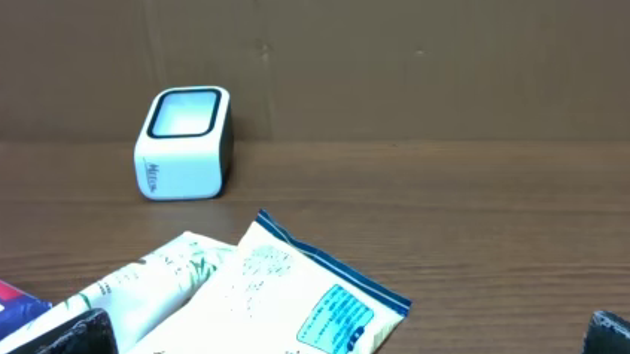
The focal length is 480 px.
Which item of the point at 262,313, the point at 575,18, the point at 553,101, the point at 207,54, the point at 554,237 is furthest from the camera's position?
the point at 207,54

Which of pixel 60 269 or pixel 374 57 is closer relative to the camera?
pixel 60 269

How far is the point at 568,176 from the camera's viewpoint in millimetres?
504

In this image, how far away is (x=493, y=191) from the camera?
0.49m

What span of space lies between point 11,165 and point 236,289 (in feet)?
1.54

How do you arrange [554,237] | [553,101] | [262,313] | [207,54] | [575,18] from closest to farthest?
[262,313] < [554,237] < [575,18] < [553,101] < [207,54]

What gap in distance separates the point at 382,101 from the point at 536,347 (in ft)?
1.20

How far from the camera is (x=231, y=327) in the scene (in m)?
0.30

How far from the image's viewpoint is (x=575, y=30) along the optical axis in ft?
1.72

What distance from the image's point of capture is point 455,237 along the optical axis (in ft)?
1.40

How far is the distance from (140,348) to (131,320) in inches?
1.22

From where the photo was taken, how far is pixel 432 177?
0.53 metres

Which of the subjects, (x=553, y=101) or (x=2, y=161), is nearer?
(x=553, y=101)

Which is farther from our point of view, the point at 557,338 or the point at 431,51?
the point at 431,51

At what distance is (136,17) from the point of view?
0.61 meters

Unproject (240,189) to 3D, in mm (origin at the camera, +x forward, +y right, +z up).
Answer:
(535, -80, -13)

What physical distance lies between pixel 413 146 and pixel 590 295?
29.4 centimetres

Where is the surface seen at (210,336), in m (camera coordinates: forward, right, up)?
(0.296, -0.062, -0.096)

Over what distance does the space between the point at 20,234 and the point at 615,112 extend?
669mm

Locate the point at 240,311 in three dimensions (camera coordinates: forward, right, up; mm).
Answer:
(310, -46, -84)

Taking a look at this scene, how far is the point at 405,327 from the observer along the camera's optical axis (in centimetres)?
33.7

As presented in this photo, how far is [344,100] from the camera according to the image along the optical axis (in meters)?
0.61

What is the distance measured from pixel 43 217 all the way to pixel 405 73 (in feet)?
1.41
